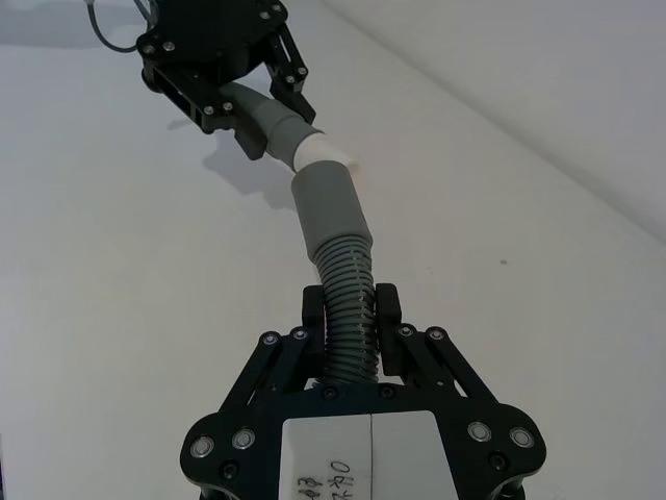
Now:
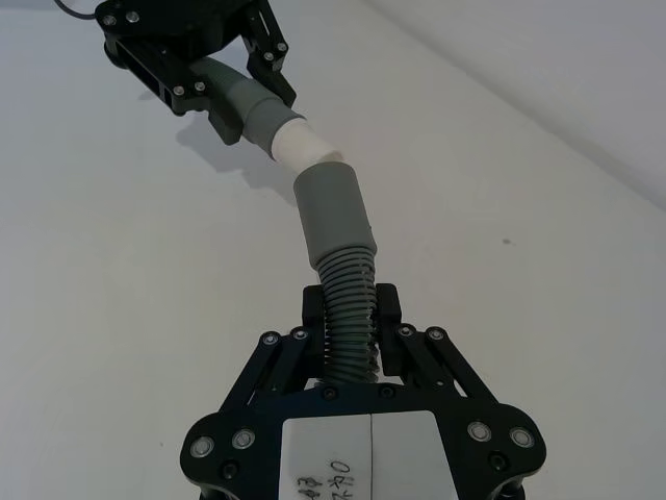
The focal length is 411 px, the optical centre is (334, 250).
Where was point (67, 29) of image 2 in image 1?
[105, 64]
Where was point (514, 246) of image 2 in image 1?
[514, 266]
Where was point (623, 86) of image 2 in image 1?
[618, 120]
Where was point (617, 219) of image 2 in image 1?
[613, 243]
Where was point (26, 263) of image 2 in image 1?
[68, 273]
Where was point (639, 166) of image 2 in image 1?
[635, 193]
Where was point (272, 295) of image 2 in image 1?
[289, 307]
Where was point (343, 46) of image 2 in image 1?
[357, 79]
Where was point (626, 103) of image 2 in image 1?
[621, 135]
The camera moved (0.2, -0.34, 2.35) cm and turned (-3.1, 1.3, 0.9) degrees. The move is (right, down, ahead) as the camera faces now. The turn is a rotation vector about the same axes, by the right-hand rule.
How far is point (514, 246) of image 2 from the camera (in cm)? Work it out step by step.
Match in image 1: (514, 266)
Lens distortion: small
Corrected for the turn = (514, 266) rotated by (3.1, -1.3, -0.9) degrees = (503, 241)
Parallax in x = 503 − 514 = -11 px
Pixels from centre = 503 − 334 = 169 px
Depth = (focal length × move right − pixels from centre × move ahead) / parallax = (411 × 0.2 − 169 × 2.35) / (-11) = (82.2 − 397.15) / (-11) = -314.95 / (-11) = 28.6 cm
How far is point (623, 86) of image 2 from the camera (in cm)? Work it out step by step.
Match in image 1: (618, 120)
Lens distortion: small
Corrected for the turn = (618, 120) rotated by (3.1, -1.3, -0.9) degrees = (607, 93)
Parallax in x = 607 − 623 = -16 px
Pixels from centre = 607 − 334 = 273 px
Depth = (focal length × move right − pixels from centre × move ahead) / parallax = (411 × 0.2 − 273 × 2.35) / (-16) = (82.2 − 641.55) / (-16) = -559.35 / (-16) = 35.0 cm
